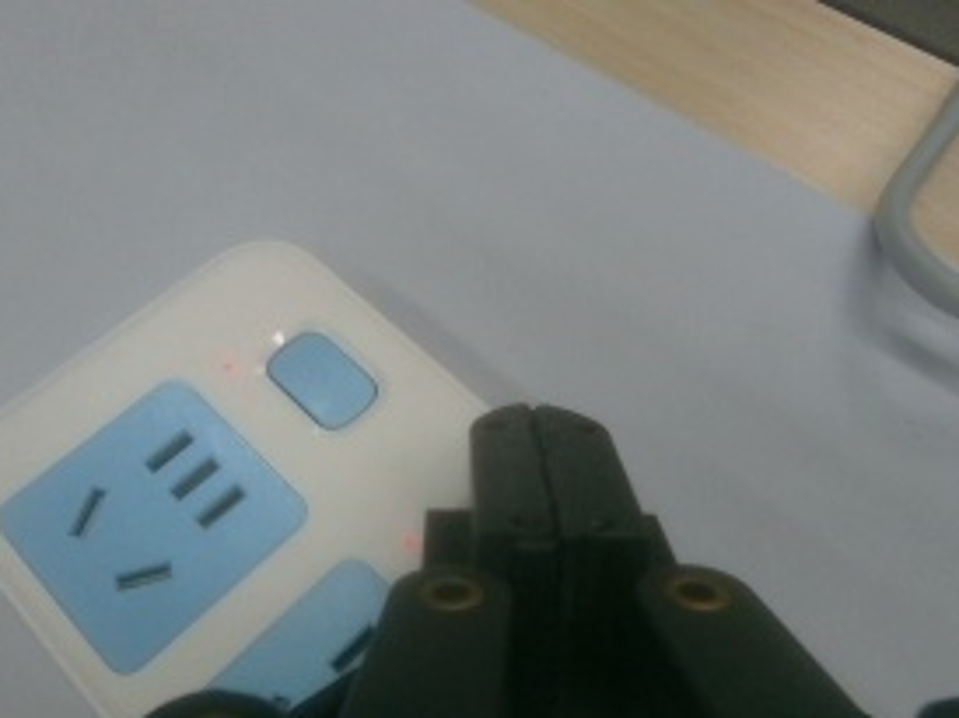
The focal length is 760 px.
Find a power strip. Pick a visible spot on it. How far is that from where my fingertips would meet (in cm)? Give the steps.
Where the fingertips would meet: at (523, 478), depth ≈ 11.2 cm
Power strip: at (194, 492), depth ≈ 11.4 cm
Forward = object depth − fingertip depth = 11.4 − 11.2 = 0.2 cm
Right of the fingertips ≈ -4.9 cm
Down from the fingertips ≈ 0.2 cm
Straight-line distance = √(forward² + right² + down²) = √(0.2² + (-4.9)² + 0.2²) = 4.9 cm
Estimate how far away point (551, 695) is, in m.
0.081
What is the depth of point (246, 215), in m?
0.173
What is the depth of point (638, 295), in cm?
16.8
